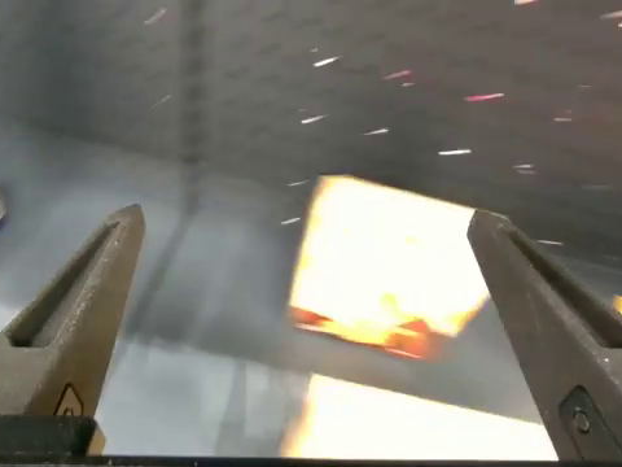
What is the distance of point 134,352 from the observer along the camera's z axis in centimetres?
34.4

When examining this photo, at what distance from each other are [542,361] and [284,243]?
358mm

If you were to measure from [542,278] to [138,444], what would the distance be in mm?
302

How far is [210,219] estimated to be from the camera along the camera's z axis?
1.477ft

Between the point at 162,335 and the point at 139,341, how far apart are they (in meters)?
0.020

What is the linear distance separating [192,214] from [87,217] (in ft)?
0.350

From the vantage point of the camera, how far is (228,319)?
0.381 m

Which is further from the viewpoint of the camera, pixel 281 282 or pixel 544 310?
pixel 281 282

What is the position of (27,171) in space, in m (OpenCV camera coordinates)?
(-0.309, -0.067, 0.442)

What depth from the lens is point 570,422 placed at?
83mm

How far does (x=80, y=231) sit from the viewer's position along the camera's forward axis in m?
0.410

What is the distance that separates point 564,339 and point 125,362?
33.3 centimetres

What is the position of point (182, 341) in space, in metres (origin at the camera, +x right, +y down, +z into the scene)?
(-0.110, 0.093, 0.358)

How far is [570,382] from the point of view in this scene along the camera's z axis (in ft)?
0.272

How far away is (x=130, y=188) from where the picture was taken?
1.493ft

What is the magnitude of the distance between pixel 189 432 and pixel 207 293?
0.126 m

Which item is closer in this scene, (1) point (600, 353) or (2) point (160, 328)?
(1) point (600, 353)

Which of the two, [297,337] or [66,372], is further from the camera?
[297,337]

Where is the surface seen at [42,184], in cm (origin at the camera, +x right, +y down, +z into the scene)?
(-28.8, -5.2, 43.5)

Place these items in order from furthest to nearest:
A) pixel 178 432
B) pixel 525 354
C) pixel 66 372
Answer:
pixel 178 432
pixel 525 354
pixel 66 372

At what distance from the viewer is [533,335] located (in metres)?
0.095

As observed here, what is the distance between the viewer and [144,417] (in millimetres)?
310

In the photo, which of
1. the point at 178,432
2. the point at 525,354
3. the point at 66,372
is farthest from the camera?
the point at 178,432
